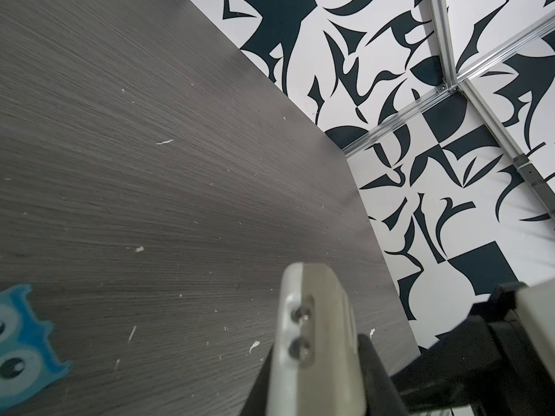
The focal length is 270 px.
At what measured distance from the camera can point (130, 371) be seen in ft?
0.620

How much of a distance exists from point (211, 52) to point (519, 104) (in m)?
0.847

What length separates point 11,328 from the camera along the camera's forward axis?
0.148 m

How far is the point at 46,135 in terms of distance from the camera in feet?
0.702

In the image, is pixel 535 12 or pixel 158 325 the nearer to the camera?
pixel 158 325

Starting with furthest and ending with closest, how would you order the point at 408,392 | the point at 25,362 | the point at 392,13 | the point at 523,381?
the point at 392,13 > the point at 25,362 > the point at 408,392 > the point at 523,381

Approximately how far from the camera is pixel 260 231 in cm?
35.6

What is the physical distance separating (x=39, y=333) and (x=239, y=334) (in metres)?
0.146

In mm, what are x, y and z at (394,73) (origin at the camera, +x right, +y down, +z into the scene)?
(352, -377, 738)

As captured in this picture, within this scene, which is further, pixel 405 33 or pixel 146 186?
pixel 405 33

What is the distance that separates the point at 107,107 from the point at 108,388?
0.208 meters

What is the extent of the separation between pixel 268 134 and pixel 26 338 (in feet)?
1.343

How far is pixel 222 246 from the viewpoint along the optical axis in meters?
0.293

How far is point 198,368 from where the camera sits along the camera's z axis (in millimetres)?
221

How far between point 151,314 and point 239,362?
0.089 metres

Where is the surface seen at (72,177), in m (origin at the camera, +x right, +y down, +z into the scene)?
(-0.143, -0.021, 0.214)

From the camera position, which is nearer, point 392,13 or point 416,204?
point 392,13

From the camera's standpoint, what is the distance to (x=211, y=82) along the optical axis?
42.2cm

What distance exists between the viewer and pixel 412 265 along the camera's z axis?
30.10 inches

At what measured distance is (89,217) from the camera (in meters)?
0.211

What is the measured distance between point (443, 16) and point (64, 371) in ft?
2.787

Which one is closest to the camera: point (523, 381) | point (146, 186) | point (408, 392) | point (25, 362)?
point (523, 381)

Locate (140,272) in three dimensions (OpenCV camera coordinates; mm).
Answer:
(-101, 45, 220)
